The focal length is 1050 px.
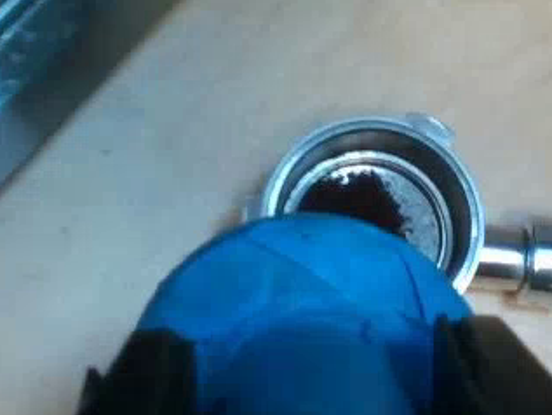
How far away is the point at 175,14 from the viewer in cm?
33.4

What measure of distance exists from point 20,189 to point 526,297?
151 mm

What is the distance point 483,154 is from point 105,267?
0.122m

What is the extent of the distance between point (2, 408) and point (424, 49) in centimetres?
16.9

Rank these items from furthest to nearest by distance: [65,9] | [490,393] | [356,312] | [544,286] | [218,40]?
1. [218,40]
2. [544,286]
3. [65,9]
4. [356,312]
5. [490,393]

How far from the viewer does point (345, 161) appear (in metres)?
0.297

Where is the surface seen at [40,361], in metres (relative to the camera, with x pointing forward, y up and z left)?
(0.299, -0.043, 0.066)

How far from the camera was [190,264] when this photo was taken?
137 millimetres

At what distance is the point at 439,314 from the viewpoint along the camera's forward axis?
134mm

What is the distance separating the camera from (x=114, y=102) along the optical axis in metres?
0.324

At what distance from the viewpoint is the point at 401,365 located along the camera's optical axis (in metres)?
0.123

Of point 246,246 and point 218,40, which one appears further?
point 218,40

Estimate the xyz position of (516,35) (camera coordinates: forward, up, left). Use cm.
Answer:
(34.5, 5.6, -7.9)

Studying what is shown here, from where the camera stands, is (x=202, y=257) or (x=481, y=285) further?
(x=481, y=285)

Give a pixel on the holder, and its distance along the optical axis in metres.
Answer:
[380, 196], 0.299 metres

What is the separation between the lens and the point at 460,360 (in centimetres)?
10.5

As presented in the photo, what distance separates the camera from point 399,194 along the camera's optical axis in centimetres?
29.9
